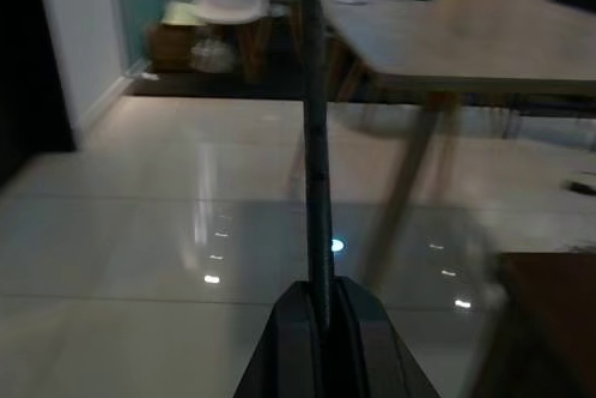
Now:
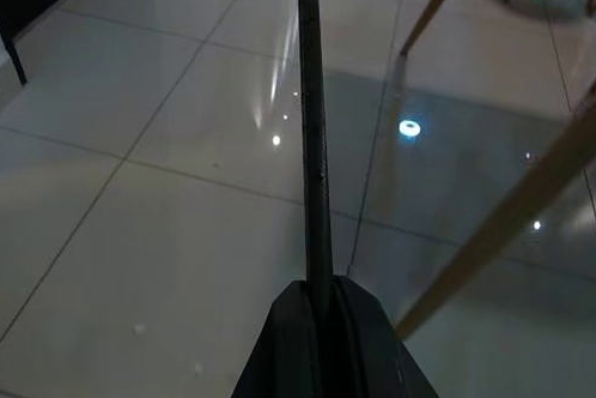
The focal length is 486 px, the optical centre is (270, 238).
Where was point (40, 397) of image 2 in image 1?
out of view
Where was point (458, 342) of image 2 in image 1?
hidden
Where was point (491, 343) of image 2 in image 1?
hidden
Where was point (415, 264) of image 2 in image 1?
hidden
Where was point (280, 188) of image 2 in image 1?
[214, 296]
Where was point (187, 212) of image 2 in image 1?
[141, 329]
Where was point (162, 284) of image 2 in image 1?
[128, 389]
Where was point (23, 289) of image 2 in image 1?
out of view
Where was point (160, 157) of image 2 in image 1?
[111, 291]
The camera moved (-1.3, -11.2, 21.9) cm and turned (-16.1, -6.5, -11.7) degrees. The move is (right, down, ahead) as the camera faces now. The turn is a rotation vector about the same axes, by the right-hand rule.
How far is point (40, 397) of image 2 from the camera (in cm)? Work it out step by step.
Match in image 1: out of view, so can't triangulate
Depth ≈ 71.0 cm
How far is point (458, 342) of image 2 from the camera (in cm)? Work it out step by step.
Match in image 1: hidden, so can't triangulate
Depth ≈ 82.0 cm
